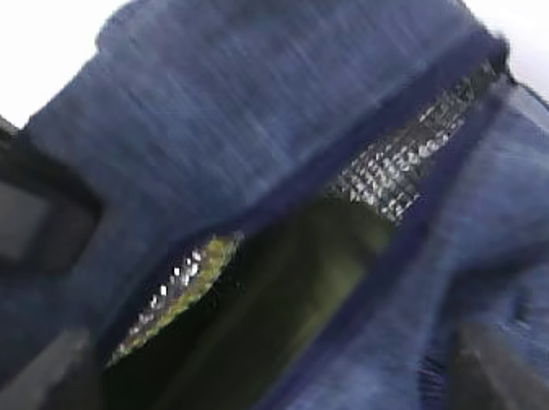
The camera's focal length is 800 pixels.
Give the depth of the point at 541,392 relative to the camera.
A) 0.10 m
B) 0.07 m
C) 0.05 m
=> A) 0.10 m
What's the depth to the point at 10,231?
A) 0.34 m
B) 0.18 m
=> B) 0.18 m
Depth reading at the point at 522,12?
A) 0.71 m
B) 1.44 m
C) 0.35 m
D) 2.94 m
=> C) 0.35 m
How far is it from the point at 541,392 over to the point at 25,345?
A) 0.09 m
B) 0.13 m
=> B) 0.13 m
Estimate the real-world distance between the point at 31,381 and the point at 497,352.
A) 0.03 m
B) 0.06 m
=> B) 0.06 m
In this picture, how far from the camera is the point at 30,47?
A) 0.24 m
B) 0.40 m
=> B) 0.40 m
